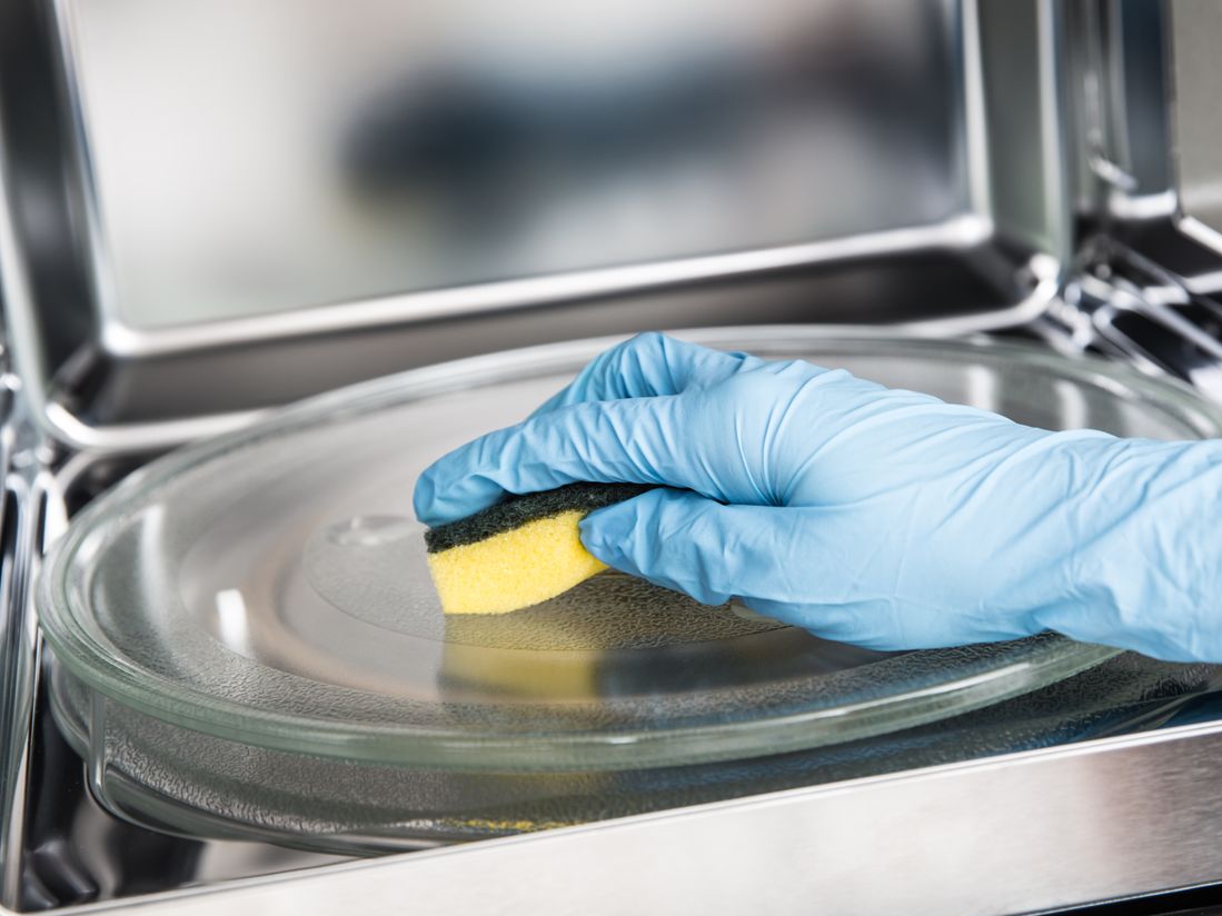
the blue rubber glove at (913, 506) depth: 55.5 centimetres
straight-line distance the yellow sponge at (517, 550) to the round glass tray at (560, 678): 5.0 centimetres
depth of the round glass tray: 54.7 centimetres
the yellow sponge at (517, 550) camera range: 58.6 centimetres
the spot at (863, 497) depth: 56.0 centimetres
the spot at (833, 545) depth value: 55.5 centimetres
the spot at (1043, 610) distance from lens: 53.9 centimetres
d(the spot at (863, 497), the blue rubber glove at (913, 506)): 1.3 centimetres
